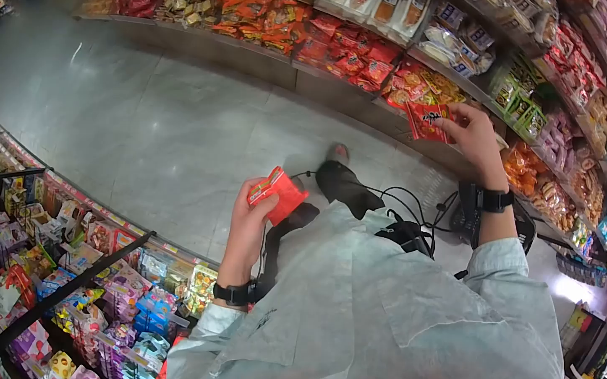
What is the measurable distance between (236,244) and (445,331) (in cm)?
31.9

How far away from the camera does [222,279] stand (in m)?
0.391

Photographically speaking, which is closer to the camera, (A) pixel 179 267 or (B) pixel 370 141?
(A) pixel 179 267

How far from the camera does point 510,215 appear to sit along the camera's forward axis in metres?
0.316

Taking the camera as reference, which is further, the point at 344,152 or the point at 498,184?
the point at 344,152

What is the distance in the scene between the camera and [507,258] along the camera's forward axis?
29.6 centimetres

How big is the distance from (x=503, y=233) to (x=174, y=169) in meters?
1.544

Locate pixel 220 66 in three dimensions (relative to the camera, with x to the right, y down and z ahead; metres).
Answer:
(-0.508, -0.740, 1.364)

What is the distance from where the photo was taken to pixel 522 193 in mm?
855

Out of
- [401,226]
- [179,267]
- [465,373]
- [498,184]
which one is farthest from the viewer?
[179,267]

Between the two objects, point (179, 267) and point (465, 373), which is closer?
point (465, 373)

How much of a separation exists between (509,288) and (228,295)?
0.443m

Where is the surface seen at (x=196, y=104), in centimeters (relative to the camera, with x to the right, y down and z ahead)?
(-62.9, -50.0, 135.6)

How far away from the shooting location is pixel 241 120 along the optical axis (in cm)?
138.0

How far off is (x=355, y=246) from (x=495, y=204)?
245 millimetres

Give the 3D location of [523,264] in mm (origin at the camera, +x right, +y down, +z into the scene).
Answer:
(345, 113, 283)

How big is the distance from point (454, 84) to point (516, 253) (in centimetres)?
69.8

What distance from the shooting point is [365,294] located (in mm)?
314

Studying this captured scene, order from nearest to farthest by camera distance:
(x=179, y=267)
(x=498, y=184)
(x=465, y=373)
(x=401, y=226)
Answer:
(x=465, y=373), (x=498, y=184), (x=401, y=226), (x=179, y=267)

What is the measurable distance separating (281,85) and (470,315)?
135.5cm

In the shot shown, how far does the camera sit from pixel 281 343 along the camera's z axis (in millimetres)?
248

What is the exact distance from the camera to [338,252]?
15.88 inches

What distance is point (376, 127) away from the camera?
1433mm
